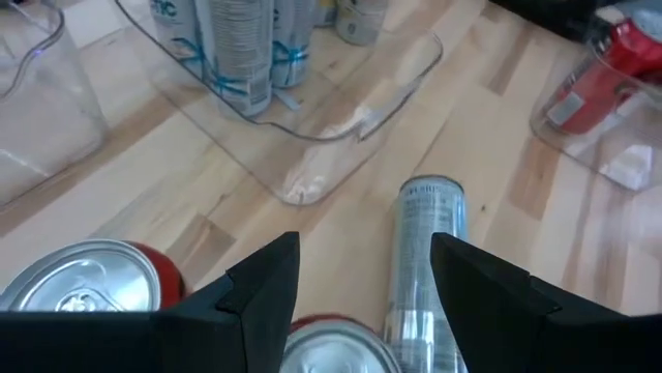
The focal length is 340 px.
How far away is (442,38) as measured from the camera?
18.48 inches

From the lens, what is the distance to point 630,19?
31.6cm

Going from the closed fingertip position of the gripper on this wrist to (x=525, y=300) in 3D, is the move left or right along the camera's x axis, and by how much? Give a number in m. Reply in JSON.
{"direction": "right", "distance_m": 0.026}

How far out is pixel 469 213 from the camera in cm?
32.4

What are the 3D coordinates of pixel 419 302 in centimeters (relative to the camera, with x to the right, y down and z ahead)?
(5.5, 7.3, 21.7)

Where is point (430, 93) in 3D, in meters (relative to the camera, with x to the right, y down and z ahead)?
(0.117, -0.116, 0.404)

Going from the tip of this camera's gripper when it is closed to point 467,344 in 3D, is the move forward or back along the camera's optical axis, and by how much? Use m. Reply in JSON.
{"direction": "back", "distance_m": 0.028}

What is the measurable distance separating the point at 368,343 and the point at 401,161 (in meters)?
0.236

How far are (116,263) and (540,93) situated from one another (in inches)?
19.84

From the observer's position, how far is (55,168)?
27.3 cm

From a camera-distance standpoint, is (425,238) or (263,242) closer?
(425,238)

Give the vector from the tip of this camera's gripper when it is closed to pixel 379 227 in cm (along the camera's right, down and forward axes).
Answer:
(3.0, 1.4, 19.0)

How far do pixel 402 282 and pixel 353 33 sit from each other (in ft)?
1.029

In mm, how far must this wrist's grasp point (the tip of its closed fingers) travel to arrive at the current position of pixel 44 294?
118

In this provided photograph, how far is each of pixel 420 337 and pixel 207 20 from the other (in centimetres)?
26.3

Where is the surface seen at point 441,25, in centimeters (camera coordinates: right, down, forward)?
(15.6, -24.0, 48.6)

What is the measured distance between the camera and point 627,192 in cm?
37.9

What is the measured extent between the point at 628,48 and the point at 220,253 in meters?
0.416

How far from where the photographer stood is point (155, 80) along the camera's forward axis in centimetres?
33.9

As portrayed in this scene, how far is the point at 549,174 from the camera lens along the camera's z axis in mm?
371

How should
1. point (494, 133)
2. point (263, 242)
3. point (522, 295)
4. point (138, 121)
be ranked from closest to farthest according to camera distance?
point (522, 295) < point (263, 242) < point (138, 121) < point (494, 133)

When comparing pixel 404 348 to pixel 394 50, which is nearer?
pixel 404 348

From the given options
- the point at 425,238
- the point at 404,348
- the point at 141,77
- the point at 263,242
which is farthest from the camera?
the point at 141,77

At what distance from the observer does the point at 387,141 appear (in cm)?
35.4

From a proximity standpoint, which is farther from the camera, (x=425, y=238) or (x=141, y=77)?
(x=141, y=77)

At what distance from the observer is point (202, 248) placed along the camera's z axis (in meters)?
0.262

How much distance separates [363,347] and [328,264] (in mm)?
144
